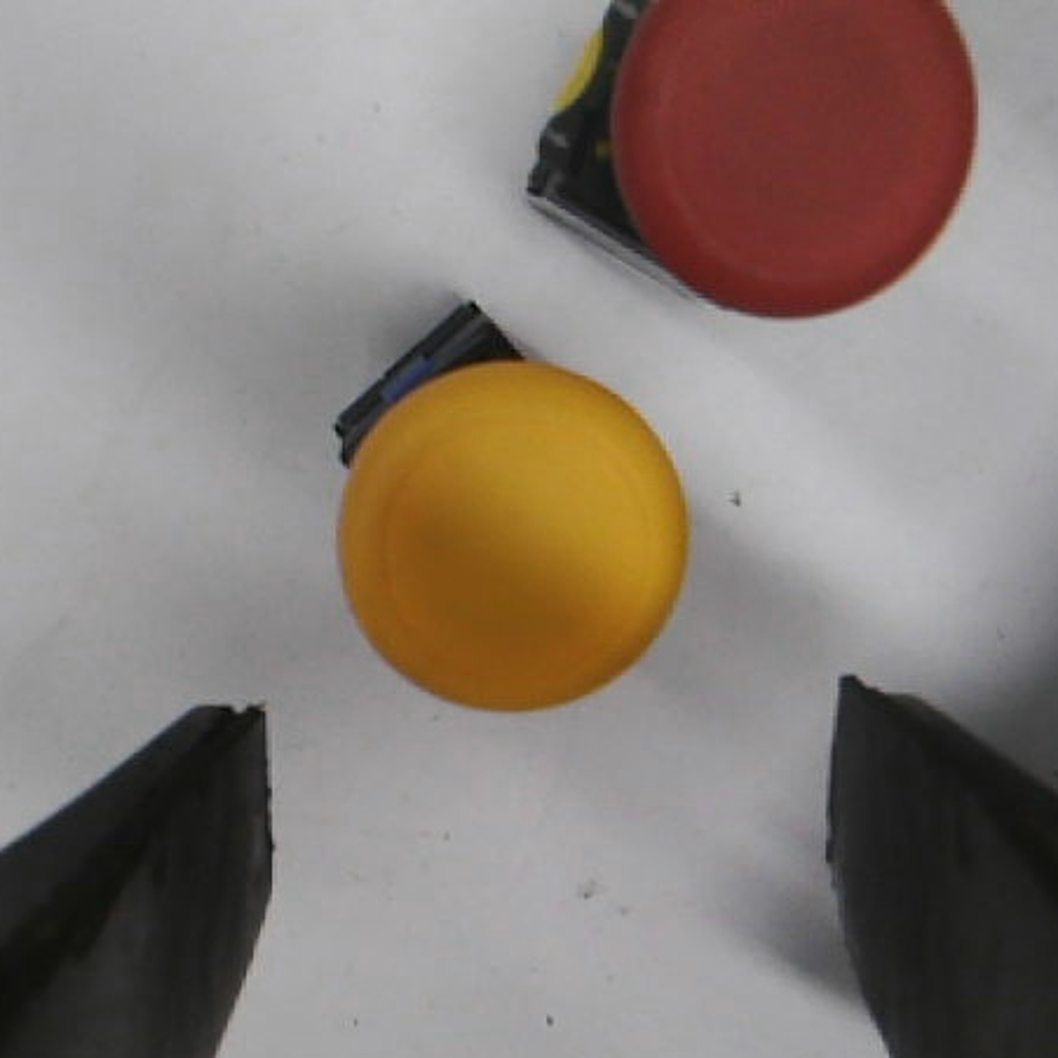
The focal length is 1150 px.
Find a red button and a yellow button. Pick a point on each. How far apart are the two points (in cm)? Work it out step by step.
Red button: at (791, 146), depth ~ 11.9 cm
Yellow button: at (514, 536), depth ~ 12.4 cm
Difference across the image ~ 4.9 cm
Depth difference = 12.4 - 11.9 = 0.5 cm
Straight-line distance = sqrt(difference across the image**2 + depth difference**2) = sqrt(4.9**2 + 0.5**2) = 4.9 cm
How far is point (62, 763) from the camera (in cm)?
20.2
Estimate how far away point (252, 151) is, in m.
0.184
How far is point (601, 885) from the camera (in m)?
0.218
